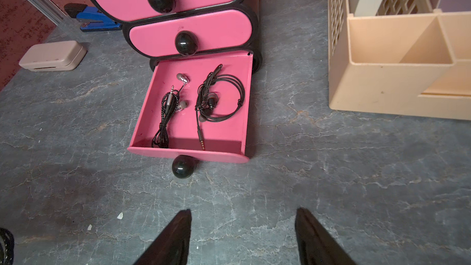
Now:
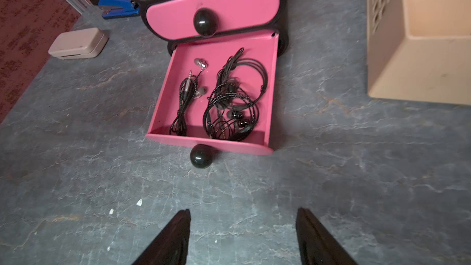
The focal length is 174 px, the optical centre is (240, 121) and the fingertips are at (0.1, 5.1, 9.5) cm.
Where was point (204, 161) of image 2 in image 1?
[186, 171]
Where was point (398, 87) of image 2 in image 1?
[352, 101]
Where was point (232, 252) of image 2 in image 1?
[213, 256]
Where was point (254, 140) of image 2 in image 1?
[231, 150]
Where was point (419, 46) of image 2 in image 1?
[359, 70]
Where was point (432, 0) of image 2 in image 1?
[370, 33]
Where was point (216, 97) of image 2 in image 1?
[197, 110]
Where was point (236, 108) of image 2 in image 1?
[216, 119]
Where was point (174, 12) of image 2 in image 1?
[157, 33]
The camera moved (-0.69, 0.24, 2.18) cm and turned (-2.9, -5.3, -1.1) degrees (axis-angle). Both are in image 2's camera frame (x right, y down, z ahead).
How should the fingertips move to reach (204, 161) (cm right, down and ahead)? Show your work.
Match in image 1: (186, 171)
Lens distortion: small
Without the rotation = (186, 171) rotated by (2.9, 5.3, 1.1) degrees = (203, 160)
Parallax in x = 203 - 204 = -1 px, too small to triangulate
Depth ~ 21.5 cm
Right of the camera ~ -4.4 cm
Down from the camera ~ 4.6 cm
From the fingertips = (right, down, depth) - fingertips = (-4.4, 4.6, 21.5) - (0.1, 5.1, 9.5) = (-4.5, -0.5, 12.0) cm
Would the fingertips close on that exact spot? no
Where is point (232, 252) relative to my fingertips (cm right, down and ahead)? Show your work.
Match in image 1: (213, 256)
Lens distortion: small
Without the rotation = (213, 256) rotated by (2.9, 5.3, 1.1) degrees = (228, 241)
Parallax in y = 241 - 252 = -11 px
Pixels from centre = 241 - 121 = 120 px
Depth = (focal length * move down - pixels from centre * move ahead) / parallax = (174 * 0.24 - 120 * 2.18) / (-11) = (41.76 - 261.6) / (-11) = -219.84 / (-11) = 20.0 cm
Right of the camera ~ -0.8 cm
Down from the camera ~ 14.1 cm
From the fingertips = (right, down, depth) - fingertips = (-0.8, 14.1, 20.0) - (0.1, 5.1, 9.5) = (-0.9, 9.0, 10.5) cm
Would the fingertips close on that exact spot? no
